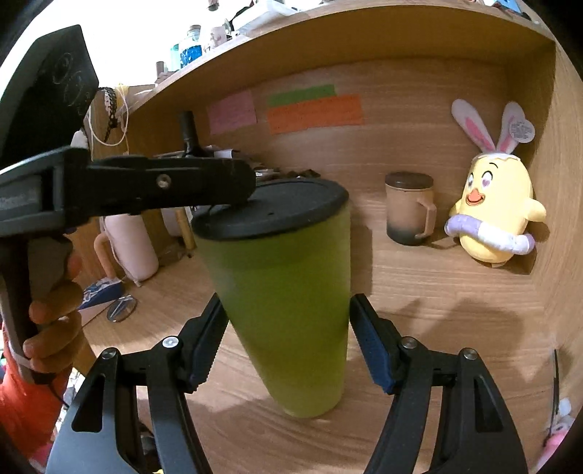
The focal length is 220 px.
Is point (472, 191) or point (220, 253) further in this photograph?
point (472, 191)

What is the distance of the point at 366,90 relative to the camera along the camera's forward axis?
0.335 meters

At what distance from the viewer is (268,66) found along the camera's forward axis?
29.9 cm

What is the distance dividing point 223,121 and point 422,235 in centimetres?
51.8

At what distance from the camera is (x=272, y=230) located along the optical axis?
65 millimetres

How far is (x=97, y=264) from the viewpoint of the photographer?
1.198 feet

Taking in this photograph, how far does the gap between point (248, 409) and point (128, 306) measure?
0.996ft

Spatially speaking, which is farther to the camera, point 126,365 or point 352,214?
point 352,214

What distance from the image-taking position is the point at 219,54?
212mm

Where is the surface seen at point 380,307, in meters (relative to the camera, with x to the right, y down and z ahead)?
(0.116, 0.080, 0.257)

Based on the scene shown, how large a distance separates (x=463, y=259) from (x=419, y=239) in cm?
9.1

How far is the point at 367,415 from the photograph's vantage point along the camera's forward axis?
0.141m

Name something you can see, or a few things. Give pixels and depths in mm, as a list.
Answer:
- table (437, 292): 250 mm

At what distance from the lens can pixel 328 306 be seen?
0.086 m

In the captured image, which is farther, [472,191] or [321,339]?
[472,191]

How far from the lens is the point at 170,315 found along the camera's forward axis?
0.300 meters

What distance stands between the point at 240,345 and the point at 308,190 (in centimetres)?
21.6

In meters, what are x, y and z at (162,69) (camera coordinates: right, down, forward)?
(-0.254, -0.353, 0.299)
